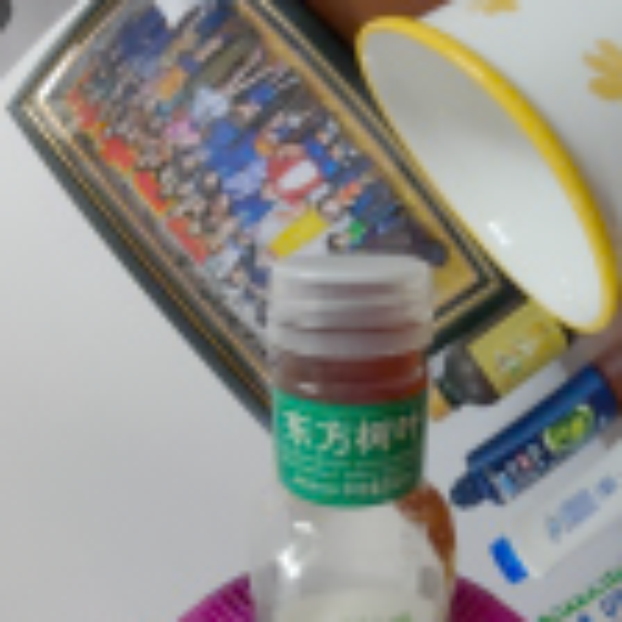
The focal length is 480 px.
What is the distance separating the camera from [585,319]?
106mm

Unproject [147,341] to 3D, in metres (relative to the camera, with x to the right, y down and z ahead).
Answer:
(-0.217, 0.035, 0.617)

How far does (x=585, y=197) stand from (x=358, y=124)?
431 millimetres

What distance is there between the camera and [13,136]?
58.0 cm

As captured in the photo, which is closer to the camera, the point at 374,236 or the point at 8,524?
the point at 374,236

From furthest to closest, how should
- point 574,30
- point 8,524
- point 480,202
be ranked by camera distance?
point 8,524 → point 480,202 → point 574,30

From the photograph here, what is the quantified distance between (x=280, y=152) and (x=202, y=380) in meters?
0.306

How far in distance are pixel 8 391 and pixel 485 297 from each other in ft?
2.277

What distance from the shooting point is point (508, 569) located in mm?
426

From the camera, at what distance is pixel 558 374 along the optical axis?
1.795 feet

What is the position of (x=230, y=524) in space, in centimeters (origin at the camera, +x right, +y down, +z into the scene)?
(-12.4, 30.8, 65.6)

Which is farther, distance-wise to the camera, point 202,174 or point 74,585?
point 74,585

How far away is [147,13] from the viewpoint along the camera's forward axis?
467 mm

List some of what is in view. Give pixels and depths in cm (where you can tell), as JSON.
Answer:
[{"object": "clear bottle", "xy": [358, 547]}, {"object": "yellow-rimmed mug", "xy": [591, 113], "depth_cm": 7.3}]

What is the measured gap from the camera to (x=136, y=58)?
48.6cm

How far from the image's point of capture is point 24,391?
64.7 centimetres

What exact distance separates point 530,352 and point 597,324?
34.7cm

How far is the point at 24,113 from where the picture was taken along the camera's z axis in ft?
1.653
